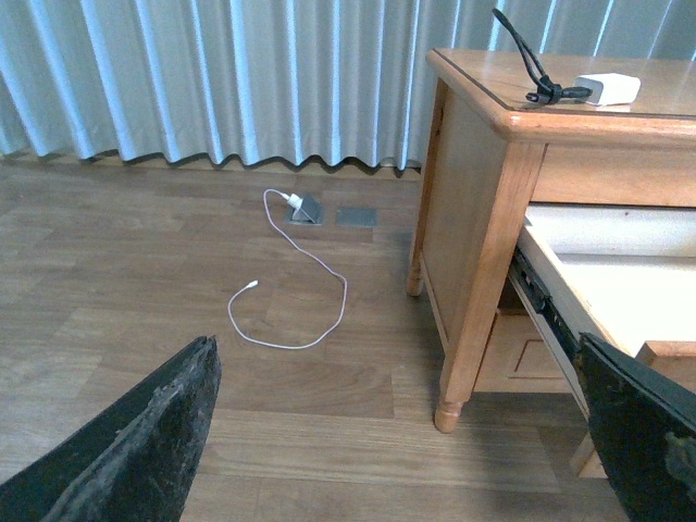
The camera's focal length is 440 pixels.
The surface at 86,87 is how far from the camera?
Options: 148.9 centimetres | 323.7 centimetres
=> 148.9 centimetres
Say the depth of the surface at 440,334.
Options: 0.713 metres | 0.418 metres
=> 0.713 metres
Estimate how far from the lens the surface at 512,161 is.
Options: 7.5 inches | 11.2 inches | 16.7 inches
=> 16.7 inches
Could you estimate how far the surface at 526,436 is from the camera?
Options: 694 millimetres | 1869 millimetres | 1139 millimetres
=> 694 millimetres
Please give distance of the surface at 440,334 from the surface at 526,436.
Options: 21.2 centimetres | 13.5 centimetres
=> 21.2 centimetres
